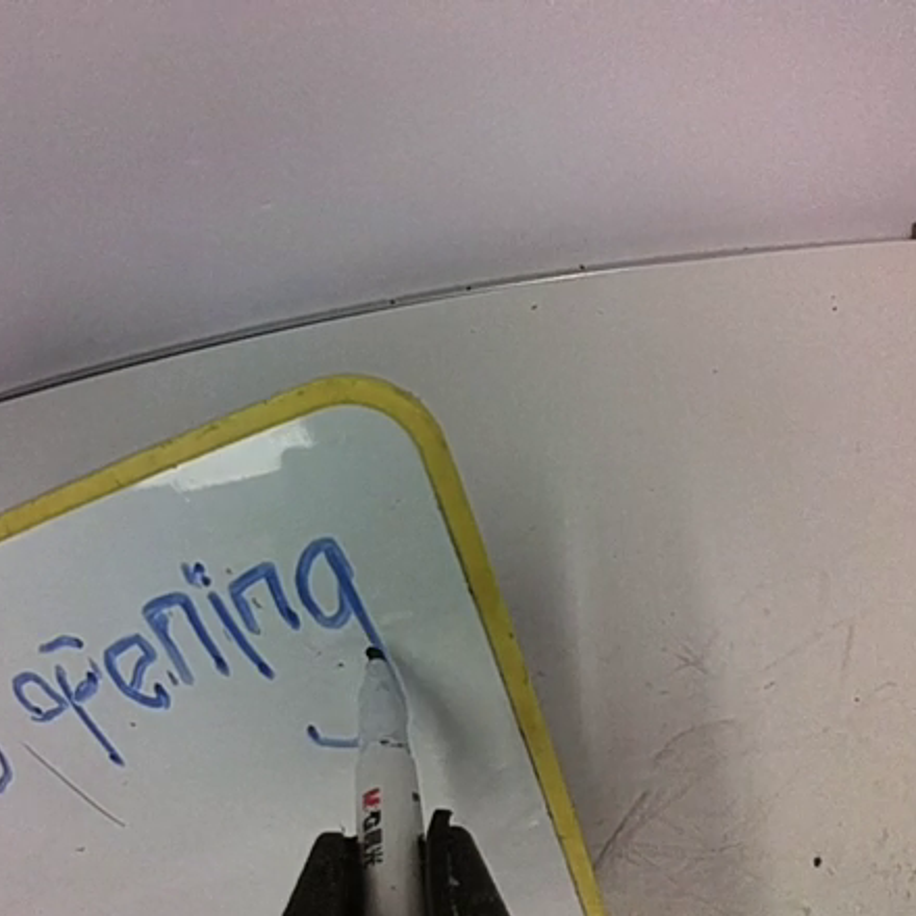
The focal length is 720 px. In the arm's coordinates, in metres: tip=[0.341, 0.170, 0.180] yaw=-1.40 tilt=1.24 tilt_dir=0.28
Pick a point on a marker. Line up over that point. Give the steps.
Marker: at (388, 760)
Where the gripper would land: (405, 865)
Gap right in the image ≈ -0.003 m
Gap up in the image ≈ 0.017 m
Image right, in the arm's axes = (cos(yaw), sin(yaw)) = (cos(-1.40), sin(-1.40)) = (0.170, -0.985)
Image up, in the arm's axes = (-sin(yaw), cos(yaw)) = (0.985, 0.170)
Move = gap right × image right + gap up × image up = -0.003 × (0.170, -0.985) + 0.017 × (0.985, 0.170) = (0.016, 0.006) m
Goal = tip + move = (0.341, 0.170) + (0.016, 0.006) = (0.357, 0.176) m
Distance to move = √(0.016² + 0.006²) = 0.017 m
Already lined up (within 0.02 m)? 0.017 < 0.02, so yes
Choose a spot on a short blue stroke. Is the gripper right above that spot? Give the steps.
Short blue stroke: at (338, 742)
Where the gripper would land: (405, 865)
Gap right in the image ≈ -0.028 m
Gap up in the image ≈ 0.042 m
Image right, in the arm's axes = (cos(yaw), sin(yaw)) = (cos(-1.40), sin(-1.40)) = (0.170, -0.985)
Image up, in the arm's axes = (-sin(yaw), cos(yaw)) = (0.985, 0.170)
Move = gap right × image right + gap up × image up = -0.028 × (0.170, -0.985) + 0.042 × (0.985, 0.170) = (0.037, 0.035) m
Goal = tip + move = (0.341, 0.170) + (0.037, 0.035) = (0.378, 0.205) m
Distance to move = √(0.037² + 0.035²) = 0.051 m
Lined up (within 0.02 m)? 0.051 ≥ 0.02, so no
